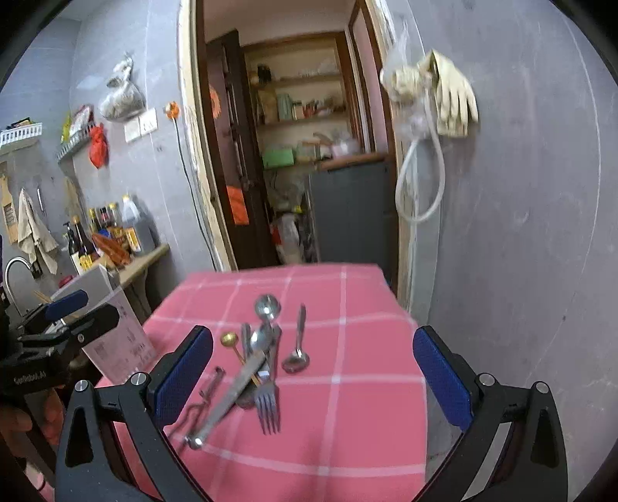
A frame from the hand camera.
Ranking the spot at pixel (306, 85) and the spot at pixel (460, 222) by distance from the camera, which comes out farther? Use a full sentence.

In this photo, of the spot at pixel (306, 85) and the spot at pixel (460, 222), the more distant one is the spot at pixel (306, 85).

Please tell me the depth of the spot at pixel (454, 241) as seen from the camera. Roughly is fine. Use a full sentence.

From the viewpoint of this photo, the spot at pixel (454, 241) is 68 centimetres away.

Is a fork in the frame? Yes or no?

yes

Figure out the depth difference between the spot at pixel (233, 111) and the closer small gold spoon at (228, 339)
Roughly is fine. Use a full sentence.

From the viewpoint, the spot at pixel (233, 111) is farther than the small gold spoon at (228, 339) by approximately 96 centimetres.

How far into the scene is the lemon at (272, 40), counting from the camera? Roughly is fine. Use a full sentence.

I can't tell, because I don't see any lemon.

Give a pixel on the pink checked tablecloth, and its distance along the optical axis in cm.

(347, 405), 22 centimetres

